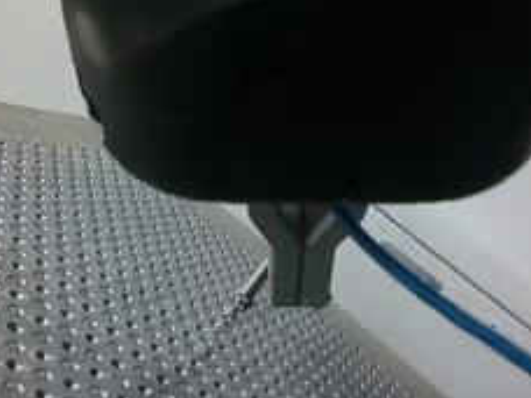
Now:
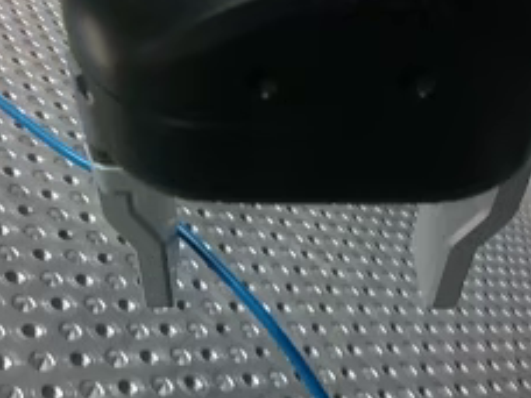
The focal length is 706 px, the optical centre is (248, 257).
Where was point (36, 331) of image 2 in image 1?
out of view
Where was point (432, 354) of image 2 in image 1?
out of view
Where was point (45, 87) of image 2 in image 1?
out of view
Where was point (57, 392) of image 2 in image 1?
out of view
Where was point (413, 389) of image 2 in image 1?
out of view
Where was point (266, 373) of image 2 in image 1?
out of view
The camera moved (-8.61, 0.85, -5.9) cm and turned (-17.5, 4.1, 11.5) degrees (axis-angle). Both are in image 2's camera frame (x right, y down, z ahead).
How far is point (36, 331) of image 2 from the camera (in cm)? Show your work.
Same point in image 1: out of view, so can't triangulate
Estimated depth ≈ 25.8 cm
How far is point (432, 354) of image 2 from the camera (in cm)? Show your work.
Same point in image 1: out of view, so can't triangulate
Estimated depth ≈ 37.2 cm
